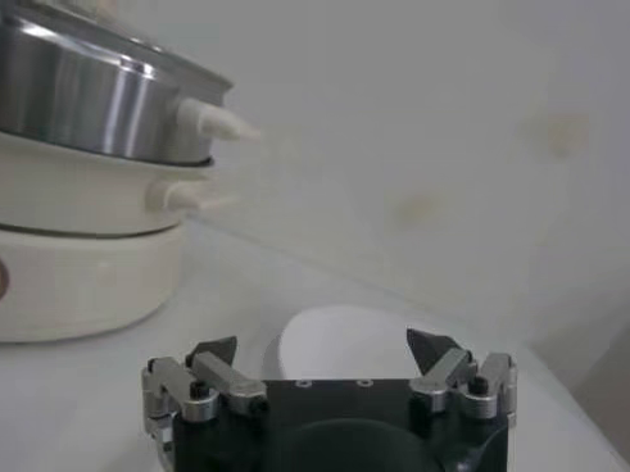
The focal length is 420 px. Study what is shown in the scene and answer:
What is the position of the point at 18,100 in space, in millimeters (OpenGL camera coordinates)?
(-166, 76, -231)

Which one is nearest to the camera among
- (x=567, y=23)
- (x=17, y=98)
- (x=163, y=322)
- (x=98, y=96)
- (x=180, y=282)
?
(x=17, y=98)

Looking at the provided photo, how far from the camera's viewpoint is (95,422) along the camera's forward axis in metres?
0.26

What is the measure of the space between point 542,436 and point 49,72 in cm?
50.9

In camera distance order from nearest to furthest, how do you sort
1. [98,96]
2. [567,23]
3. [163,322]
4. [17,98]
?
1. [17,98]
2. [98,96]
3. [163,322]
4. [567,23]

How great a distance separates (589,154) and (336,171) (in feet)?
1.24

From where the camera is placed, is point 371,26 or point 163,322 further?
point 371,26

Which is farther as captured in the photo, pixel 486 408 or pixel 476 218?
pixel 476 218

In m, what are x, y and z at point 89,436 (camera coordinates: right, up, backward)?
(-0.136, -0.121, -0.247)

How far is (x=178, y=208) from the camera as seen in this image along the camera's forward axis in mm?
312

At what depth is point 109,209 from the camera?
0.29 meters

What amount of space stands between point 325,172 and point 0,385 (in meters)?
0.51

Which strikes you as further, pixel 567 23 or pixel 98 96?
pixel 567 23

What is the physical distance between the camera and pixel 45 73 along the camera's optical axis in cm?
23.3

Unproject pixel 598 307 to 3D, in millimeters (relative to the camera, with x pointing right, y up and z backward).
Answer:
(453, -114, -679)

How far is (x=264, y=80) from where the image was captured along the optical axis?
2.169 ft

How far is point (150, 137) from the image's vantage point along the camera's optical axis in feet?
0.95

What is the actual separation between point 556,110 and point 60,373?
2.265 feet

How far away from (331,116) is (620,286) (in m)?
0.53

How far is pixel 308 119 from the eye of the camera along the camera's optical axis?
664 millimetres

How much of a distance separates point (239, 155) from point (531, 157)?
0.45 metres

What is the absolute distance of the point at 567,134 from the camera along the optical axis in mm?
633

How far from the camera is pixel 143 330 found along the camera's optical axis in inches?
14.48
